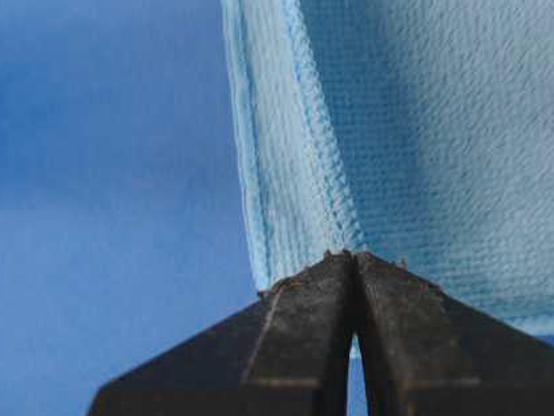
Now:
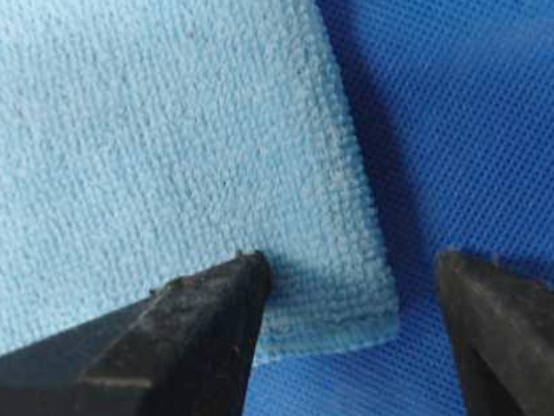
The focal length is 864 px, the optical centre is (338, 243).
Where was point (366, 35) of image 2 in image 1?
out of view
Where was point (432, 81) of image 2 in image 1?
out of view
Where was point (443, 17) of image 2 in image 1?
out of view
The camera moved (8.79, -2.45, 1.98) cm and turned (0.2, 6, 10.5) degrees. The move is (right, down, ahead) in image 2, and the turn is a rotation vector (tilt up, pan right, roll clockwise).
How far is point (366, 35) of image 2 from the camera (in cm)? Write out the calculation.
In image 1: out of view, so can't triangulate
Depth by eye ≈ 15.9 cm
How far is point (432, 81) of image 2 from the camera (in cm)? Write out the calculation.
In image 1: out of view, so can't triangulate
Depth by eye ≈ 15.8 cm
